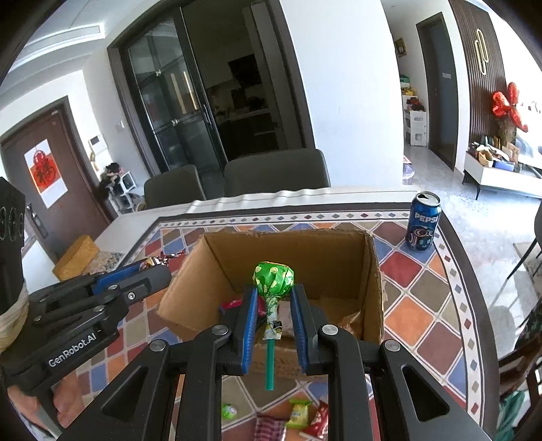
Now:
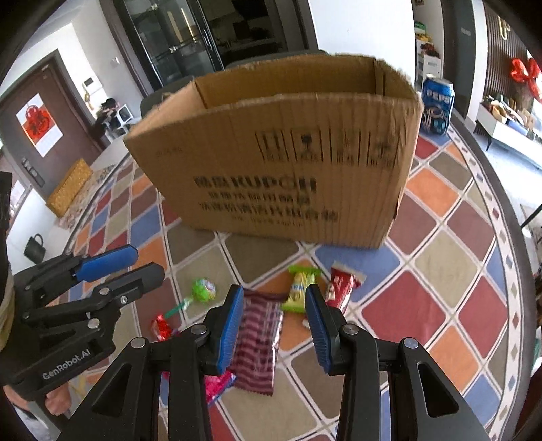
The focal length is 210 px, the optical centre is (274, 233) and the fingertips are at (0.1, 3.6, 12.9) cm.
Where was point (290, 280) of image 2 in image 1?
[290, 408]
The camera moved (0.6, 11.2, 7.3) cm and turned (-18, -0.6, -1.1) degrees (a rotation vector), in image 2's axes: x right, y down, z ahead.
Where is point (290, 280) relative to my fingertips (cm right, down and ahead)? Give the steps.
Same point in image 1: (290, 408)
Lens distortion: too large to triangulate
Depth by eye: about 19.9 cm
Right of the camera = (x - centre x) * depth / focal length = (290 - 274) * 19.9 / 210 = 1.5 cm
Down from the camera = (y - centre y) * depth / focal length = (280 - 233) * 19.9 / 210 = 4.5 cm
Offset = (right, down, depth) - fingertips = (1.5, 4.5, 19.9) - (0.1, 3.6, 12.9) = (1.4, 0.9, 7.0) cm
Between the fingers? no
